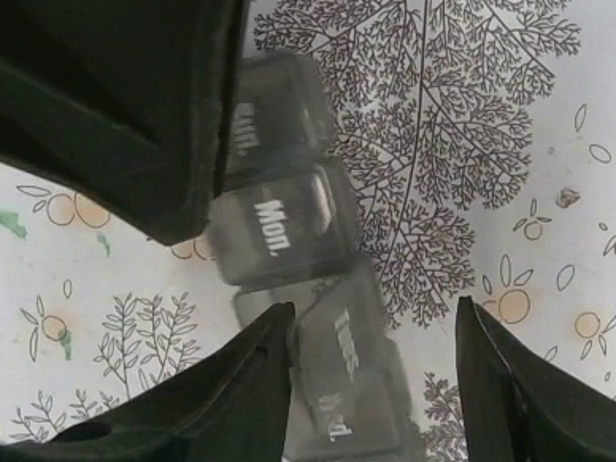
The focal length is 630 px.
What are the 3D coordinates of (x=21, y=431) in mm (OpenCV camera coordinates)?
(-95, 67, 219)

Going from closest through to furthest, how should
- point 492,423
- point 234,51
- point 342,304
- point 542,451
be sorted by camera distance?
point 542,451 → point 492,423 → point 234,51 → point 342,304

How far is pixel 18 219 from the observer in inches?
7.93

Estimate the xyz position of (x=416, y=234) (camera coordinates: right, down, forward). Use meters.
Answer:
(0.033, 0.001, 0.186)

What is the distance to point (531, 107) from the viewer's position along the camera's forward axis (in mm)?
173

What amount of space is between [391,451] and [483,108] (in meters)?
0.103

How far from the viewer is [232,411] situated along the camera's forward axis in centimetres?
9.0

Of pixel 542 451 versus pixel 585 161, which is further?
pixel 585 161

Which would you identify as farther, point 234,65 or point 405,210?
point 405,210

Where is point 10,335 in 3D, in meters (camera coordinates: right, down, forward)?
(-0.095, 0.034, 0.211)

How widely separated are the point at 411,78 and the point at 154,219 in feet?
0.268

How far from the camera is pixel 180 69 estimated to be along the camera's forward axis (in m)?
0.109

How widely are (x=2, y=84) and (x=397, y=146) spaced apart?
0.103 meters

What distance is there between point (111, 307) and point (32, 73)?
0.109 metres

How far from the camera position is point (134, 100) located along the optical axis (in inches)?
4.57

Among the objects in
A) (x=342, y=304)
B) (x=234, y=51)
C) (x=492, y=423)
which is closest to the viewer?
(x=492, y=423)

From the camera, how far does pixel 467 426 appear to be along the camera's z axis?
0.133 meters

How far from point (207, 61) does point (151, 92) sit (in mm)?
14

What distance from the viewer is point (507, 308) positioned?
18.8cm

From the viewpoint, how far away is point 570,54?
0.553 feet

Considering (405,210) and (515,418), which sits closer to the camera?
(515,418)

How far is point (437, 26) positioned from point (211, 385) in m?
0.121

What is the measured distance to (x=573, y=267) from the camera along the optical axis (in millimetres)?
182
